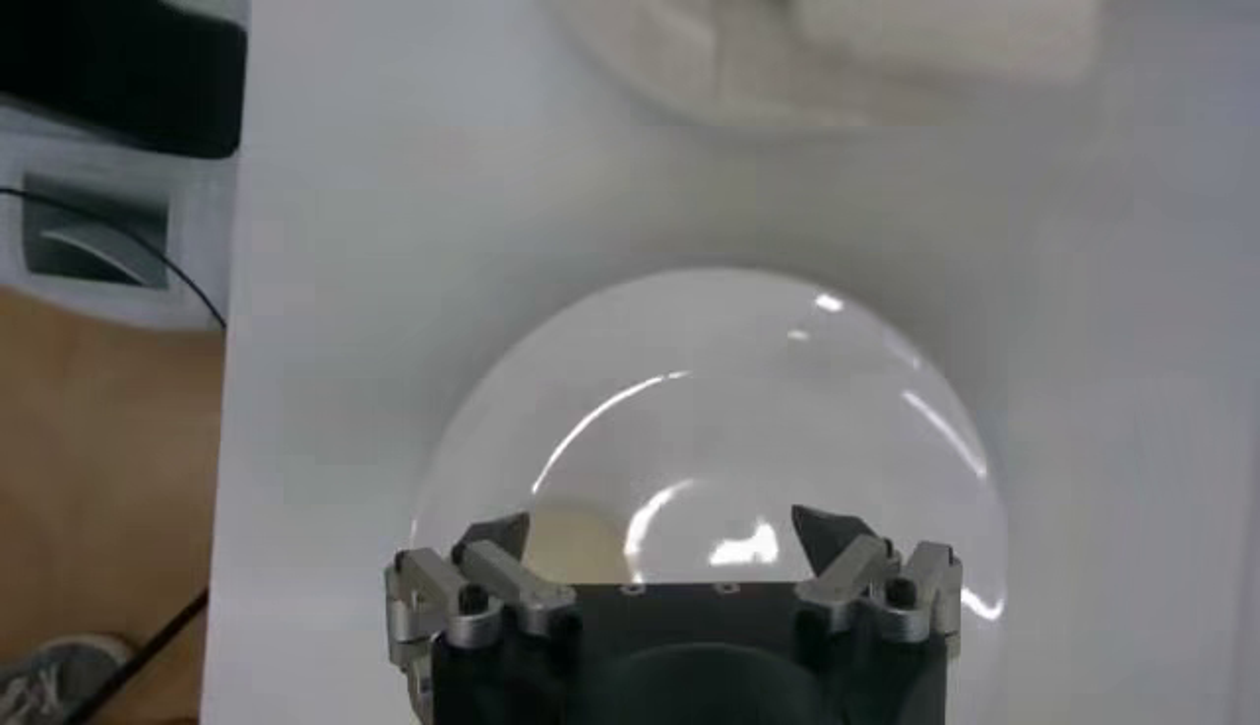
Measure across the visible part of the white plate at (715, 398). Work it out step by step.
Actual size ≈ 28.1 cm
Edge pixels: (491, 374), (1005, 543)
Apparent size = √((1005 - 491)² + (543 - 374)²) = 541 px
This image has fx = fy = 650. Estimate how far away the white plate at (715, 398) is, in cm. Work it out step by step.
Distance = focal length × actual size / apparent size = 650 × 28.1 / 541 = 33.8 cm
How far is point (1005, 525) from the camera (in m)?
0.340
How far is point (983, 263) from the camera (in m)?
0.366
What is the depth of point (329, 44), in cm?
33.3
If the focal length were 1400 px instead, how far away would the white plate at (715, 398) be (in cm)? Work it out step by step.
Distance = focal length × actual size / apparent size = 1400 × 28.1 / 541 = 72.7 cm
